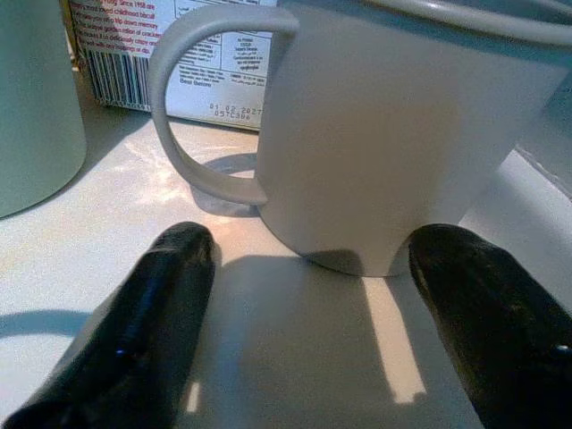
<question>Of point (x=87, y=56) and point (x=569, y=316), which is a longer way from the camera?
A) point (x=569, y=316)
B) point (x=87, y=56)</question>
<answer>B)</answer>
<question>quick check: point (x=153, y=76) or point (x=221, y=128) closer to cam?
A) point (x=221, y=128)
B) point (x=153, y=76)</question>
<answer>B)</answer>
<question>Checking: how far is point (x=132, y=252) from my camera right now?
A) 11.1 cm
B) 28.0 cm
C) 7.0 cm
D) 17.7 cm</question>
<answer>A)</answer>
